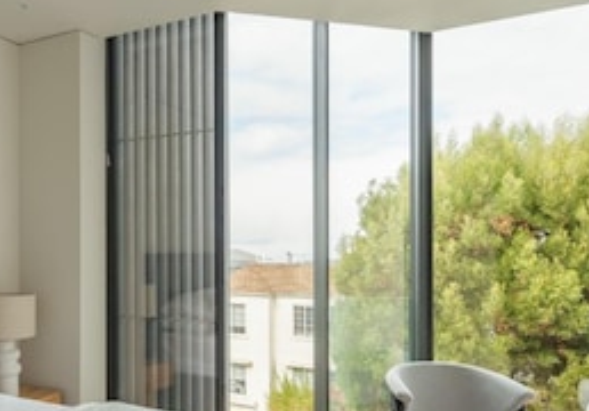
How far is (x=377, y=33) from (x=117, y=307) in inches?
92.1

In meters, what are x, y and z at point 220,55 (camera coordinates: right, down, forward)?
(-0.48, -0.87, 4.05)

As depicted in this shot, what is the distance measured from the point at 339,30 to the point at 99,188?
1.74 m

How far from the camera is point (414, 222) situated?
14.0 ft

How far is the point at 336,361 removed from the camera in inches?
159

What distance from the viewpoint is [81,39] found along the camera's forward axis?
3914mm

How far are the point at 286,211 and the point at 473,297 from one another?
125 centimetres

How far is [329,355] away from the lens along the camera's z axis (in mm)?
4022

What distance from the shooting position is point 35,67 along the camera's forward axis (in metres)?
4.00

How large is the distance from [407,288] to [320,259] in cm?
60

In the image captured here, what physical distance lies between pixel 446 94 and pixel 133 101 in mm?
1909

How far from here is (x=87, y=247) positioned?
3788mm

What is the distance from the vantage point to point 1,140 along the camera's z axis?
384 centimetres

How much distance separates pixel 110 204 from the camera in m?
4.01

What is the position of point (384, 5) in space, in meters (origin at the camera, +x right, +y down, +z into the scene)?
(0.43, -1.02, 3.85)

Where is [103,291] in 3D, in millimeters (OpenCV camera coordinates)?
(-1227, 543, 3932)

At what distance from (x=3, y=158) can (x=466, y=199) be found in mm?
2853

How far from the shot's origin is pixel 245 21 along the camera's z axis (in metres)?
4.16
